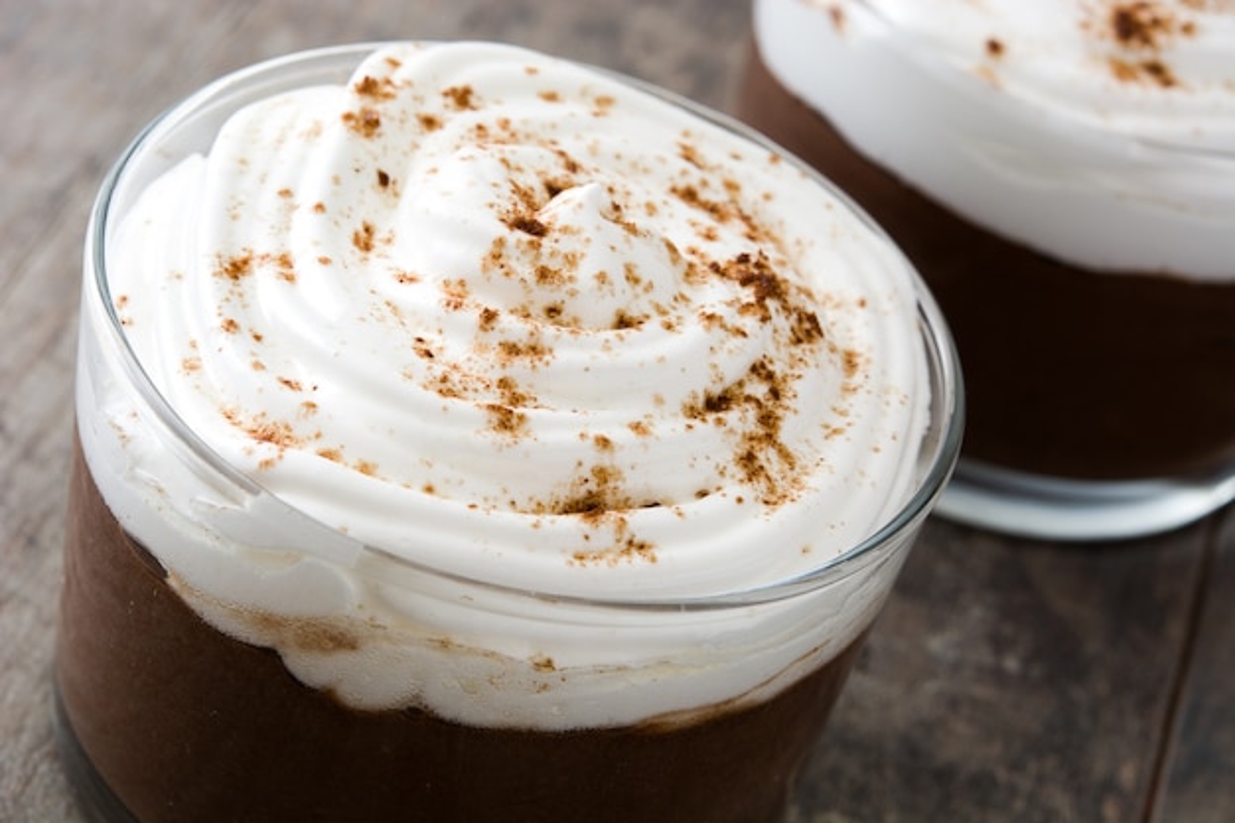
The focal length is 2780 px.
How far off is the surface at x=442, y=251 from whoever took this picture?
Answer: approx. 259 mm
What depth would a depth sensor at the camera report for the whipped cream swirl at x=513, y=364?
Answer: approx. 251 mm
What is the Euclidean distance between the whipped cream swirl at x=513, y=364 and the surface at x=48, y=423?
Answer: approx. 95 mm
